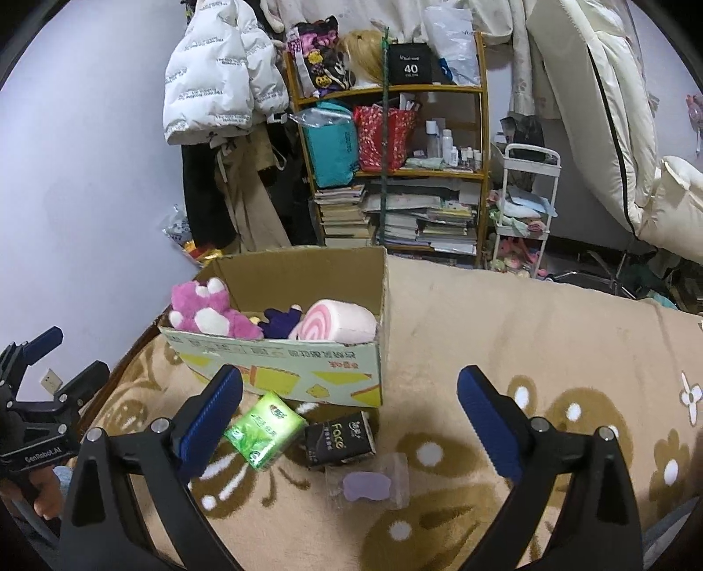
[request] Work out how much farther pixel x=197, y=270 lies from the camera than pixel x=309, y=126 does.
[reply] 0.417 meters
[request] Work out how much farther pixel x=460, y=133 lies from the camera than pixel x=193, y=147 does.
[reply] 0.144 meters
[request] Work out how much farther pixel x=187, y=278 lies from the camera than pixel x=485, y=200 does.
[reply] 0.301 meters
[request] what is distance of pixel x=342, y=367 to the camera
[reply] 0.226 meters
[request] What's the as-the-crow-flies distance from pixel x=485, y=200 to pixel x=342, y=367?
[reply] 0.921 meters
